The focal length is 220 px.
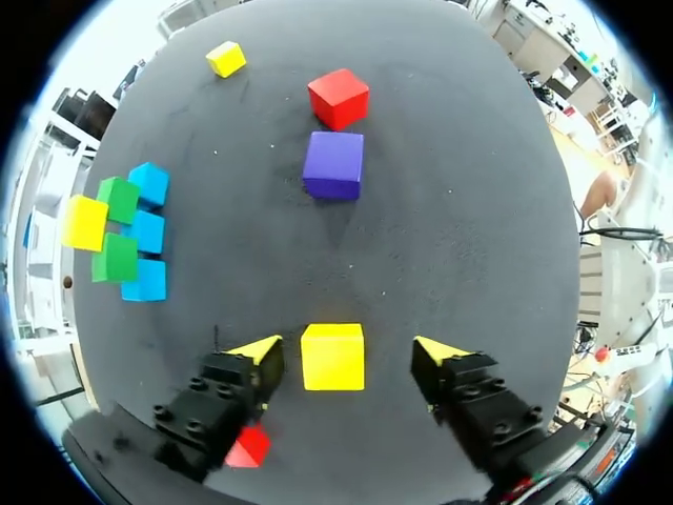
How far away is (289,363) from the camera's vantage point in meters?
0.126

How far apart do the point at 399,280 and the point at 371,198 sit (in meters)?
0.054

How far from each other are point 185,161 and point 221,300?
0.124 meters

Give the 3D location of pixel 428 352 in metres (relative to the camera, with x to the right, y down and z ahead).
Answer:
(0.034, 0.040, 0.082)

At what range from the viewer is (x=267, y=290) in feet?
0.427

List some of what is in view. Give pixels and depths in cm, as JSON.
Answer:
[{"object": "red cube", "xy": [339, 98], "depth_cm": 11.0}, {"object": "purple cube", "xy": [333, 163], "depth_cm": 10.6}, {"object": "yellow cube", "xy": [331, 356], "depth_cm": 9.6}]

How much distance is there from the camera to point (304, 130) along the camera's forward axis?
5.54 inches

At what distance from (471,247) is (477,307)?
41 millimetres

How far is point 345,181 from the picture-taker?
0.352ft

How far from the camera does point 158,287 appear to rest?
4.76 inches

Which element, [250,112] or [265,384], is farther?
[250,112]

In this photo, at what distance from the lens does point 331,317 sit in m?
0.129

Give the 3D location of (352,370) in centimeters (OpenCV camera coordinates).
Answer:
(0.3, 5.4, 9.6)

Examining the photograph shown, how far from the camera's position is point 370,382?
124 mm

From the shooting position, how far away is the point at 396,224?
0.134 meters

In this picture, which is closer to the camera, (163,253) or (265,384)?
(265,384)

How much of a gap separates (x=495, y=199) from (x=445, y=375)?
5.33 inches

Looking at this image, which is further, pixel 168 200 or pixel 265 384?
pixel 168 200
